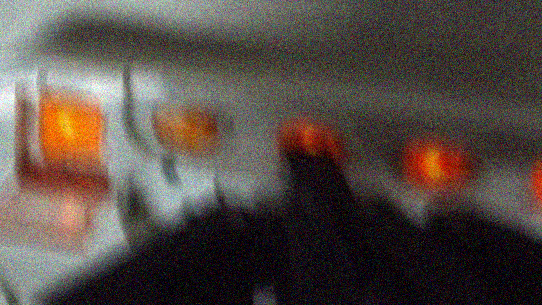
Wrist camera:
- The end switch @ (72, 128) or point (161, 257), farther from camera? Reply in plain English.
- The end switch @ (72, 128) is the farther one.
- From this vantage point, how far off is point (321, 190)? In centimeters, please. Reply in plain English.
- 14 centimetres, roughly.
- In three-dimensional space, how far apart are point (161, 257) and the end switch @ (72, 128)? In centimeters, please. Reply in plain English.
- Approximately 9 centimetres.
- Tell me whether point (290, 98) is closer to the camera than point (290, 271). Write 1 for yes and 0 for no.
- 0
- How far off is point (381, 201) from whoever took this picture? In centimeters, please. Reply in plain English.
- 13 centimetres.
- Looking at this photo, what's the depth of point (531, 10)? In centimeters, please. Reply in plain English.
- Depth: 20 centimetres.
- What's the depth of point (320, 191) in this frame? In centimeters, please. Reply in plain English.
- Looks like 14 centimetres.
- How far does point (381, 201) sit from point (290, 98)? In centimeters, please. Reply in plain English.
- Somewhere around 5 centimetres.
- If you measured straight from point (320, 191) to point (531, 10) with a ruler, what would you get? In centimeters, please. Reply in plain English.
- Just about 12 centimetres.
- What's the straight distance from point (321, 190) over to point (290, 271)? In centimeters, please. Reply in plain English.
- Approximately 5 centimetres.
